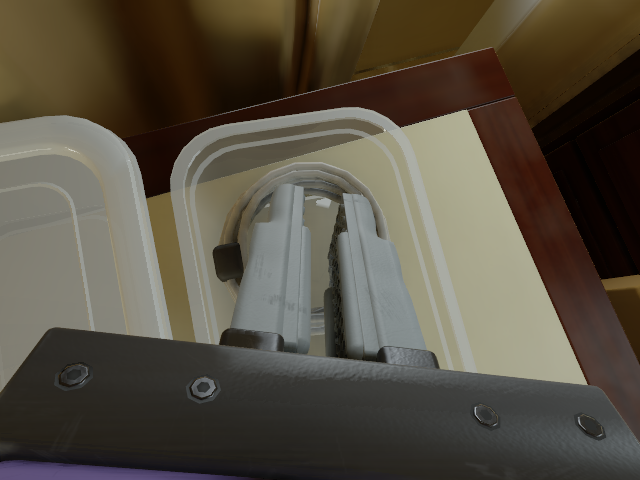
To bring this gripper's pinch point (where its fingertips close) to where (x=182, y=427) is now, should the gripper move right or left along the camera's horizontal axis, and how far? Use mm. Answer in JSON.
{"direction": "left", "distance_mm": 17}

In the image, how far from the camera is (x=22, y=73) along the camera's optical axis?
0.194m

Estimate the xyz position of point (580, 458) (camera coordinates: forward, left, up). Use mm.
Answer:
(60, -38, -32)

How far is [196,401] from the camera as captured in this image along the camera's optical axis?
5.7cm

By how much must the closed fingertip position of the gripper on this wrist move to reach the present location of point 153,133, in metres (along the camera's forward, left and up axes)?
(0.044, 0.080, 0.045)

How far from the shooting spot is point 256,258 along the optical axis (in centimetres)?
10.4

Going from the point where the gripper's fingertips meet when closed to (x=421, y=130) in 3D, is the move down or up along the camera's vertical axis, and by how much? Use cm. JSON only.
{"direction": "up", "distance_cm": 5.2}

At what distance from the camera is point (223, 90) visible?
1.027ft

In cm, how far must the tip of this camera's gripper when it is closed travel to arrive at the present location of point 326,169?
2.9

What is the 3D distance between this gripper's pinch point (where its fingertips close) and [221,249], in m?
0.038

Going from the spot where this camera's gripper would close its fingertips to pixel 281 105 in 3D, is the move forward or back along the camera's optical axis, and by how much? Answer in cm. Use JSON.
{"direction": "forward", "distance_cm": 5.7}

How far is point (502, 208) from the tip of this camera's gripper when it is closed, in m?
0.116

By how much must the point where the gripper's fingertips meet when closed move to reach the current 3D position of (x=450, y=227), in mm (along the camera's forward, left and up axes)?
(56, -68, 0)

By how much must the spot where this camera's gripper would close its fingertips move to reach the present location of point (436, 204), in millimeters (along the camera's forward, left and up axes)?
(57, -61, 12)

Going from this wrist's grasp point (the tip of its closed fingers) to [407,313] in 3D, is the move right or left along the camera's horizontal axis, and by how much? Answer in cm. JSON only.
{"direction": "right", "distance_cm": 2.2}

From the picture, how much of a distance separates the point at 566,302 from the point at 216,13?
0.249 metres

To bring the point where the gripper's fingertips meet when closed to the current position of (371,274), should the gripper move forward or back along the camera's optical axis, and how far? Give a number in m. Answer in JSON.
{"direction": "back", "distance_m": 0.047}

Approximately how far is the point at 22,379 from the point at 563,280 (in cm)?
22.9

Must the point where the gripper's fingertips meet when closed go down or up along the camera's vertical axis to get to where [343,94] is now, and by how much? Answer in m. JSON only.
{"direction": "up", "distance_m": 0.071}

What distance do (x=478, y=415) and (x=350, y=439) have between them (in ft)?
0.070
